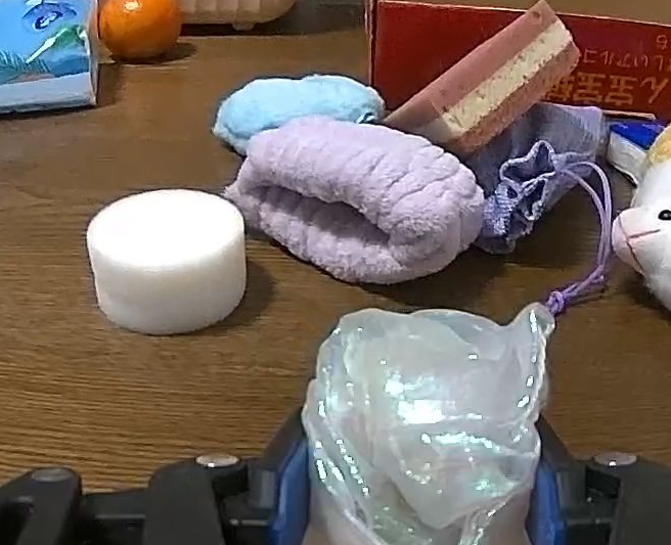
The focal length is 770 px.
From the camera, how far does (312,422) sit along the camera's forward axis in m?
0.129

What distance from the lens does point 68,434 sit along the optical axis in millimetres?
231

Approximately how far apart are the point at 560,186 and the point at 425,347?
0.196 meters

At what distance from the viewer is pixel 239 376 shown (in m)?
0.258

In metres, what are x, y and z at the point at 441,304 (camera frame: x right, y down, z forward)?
(0.041, 0.012, 0.294)

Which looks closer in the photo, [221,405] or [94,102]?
[221,405]

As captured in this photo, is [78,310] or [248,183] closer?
[78,310]

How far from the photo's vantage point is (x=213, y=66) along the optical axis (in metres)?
0.545

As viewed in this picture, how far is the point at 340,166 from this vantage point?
0.288m

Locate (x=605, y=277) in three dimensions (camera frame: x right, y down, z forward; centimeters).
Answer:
(11.4, 0.3, 31.1)

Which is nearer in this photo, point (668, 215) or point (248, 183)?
point (668, 215)

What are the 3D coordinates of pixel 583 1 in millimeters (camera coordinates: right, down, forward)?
(222, -247, 640)

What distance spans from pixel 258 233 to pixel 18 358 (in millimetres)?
122

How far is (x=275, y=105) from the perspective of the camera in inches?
15.11

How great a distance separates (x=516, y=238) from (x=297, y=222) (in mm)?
91

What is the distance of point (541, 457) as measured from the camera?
0.119 m

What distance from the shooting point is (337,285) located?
1.002 feet

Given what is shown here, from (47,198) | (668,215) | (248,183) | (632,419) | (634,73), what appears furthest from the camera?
(634,73)

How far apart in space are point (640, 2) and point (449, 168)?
466mm

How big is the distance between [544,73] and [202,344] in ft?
0.583

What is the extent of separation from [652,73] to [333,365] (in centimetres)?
40.3

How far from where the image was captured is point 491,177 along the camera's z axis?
31.7 cm

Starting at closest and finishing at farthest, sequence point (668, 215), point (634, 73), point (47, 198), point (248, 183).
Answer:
1. point (668, 215)
2. point (248, 183)
3. point (47, 198)
4. point (634, 73)
